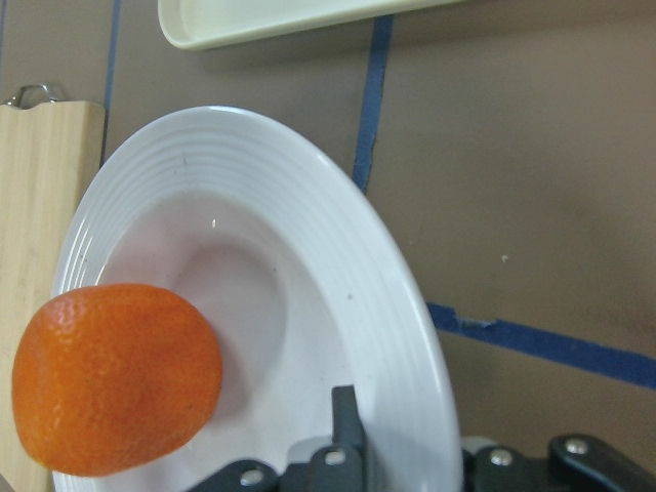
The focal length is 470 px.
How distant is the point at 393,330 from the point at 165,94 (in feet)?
0.864

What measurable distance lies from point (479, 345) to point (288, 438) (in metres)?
0.081

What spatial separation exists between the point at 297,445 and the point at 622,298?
11.4 centimetres

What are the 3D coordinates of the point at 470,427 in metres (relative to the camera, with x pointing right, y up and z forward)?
(0.053, -0.072, 0.183)

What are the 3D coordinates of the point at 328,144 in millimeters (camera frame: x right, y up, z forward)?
(-3, 48, 231)

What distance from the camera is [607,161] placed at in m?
0.158

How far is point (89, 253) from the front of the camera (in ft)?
0.706

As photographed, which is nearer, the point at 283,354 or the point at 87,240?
the point at 283,354

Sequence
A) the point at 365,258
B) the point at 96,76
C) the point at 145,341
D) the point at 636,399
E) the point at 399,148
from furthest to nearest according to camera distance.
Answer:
1. the point at 96,76
2. the point at 399,148
3. the point at 145,341
4. the point at 636,399
5. the point at 365,258

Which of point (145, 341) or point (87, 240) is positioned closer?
point (145, 341)

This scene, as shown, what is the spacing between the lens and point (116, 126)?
0.355 meters

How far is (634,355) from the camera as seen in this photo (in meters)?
0.152

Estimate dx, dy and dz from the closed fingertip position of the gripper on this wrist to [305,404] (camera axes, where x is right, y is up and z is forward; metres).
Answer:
(-0.021, 0.002, 0.010)

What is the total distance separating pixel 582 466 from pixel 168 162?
0.511ft

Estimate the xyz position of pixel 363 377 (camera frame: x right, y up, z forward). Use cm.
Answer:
(0.8, -3.7, 12.9)

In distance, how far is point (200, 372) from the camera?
7.36 inches

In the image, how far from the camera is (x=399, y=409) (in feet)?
0.391

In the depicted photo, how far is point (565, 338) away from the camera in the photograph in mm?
164

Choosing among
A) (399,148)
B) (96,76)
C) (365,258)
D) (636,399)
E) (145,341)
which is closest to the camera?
(365,258)

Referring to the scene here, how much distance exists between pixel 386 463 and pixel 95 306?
0.118 metres

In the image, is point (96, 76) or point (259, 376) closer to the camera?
point (259, 376)

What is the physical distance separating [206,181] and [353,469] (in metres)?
0.104

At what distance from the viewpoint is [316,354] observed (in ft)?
0.537

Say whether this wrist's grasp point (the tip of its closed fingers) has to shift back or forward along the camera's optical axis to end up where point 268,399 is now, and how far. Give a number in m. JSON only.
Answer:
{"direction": "forward", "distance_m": 0.023}

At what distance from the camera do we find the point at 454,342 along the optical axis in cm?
18.9

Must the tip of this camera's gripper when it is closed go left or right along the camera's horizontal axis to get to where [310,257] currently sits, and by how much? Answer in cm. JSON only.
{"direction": "left", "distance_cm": 1.8}

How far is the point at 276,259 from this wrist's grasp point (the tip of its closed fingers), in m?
0.063
